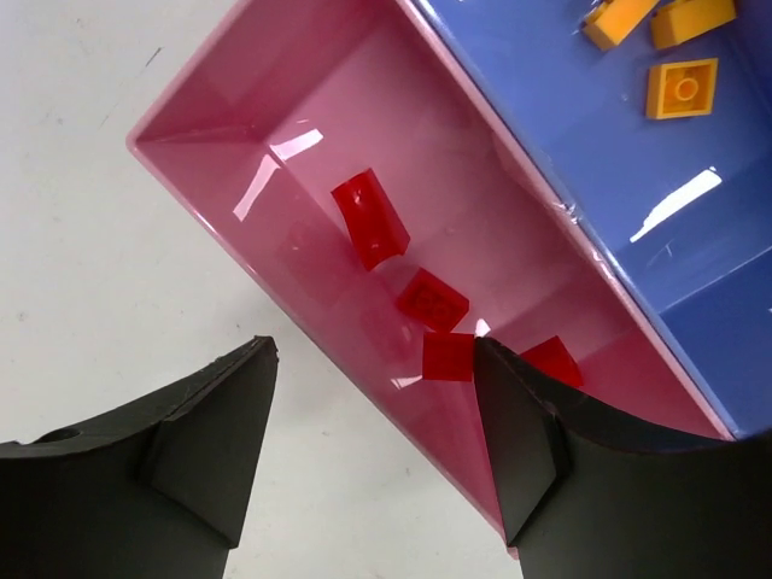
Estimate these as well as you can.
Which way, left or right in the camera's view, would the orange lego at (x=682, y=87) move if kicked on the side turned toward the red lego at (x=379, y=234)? right
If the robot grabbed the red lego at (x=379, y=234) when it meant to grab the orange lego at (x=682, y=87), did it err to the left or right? left
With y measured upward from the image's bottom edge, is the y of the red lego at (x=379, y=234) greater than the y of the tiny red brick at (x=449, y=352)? yes
